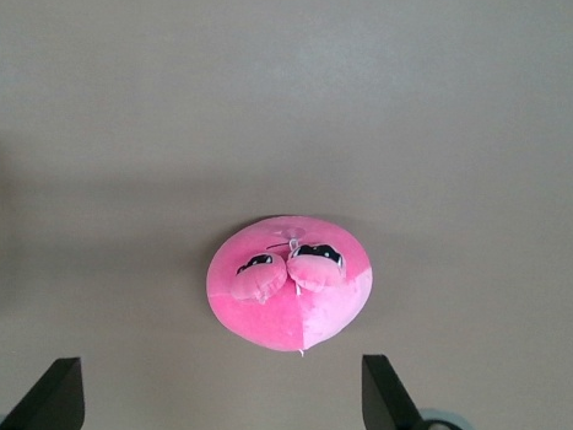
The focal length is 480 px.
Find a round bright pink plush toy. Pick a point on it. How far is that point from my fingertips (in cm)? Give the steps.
Where the fingertips would meet: pixel (223, 365), depth: about 16.4 cm
Round bright pink plush toy: pixel (291, 277), depth: about 45.9 cm
Forward = object depth - fingertip depth = 45.9 - 16.4 = 29.5 cm
Right of the fingertips: about 4.6 cm
Down from the fingertips: about 2.2 cm
Distance = sqrt(forward^2 + right^2 + down^2) = sqrt(29.5^2 + 4.6^2 + 2.2^2) = 29.9 cm
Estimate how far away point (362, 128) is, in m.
0.591
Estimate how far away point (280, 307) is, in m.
0.476
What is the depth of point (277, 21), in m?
0.569
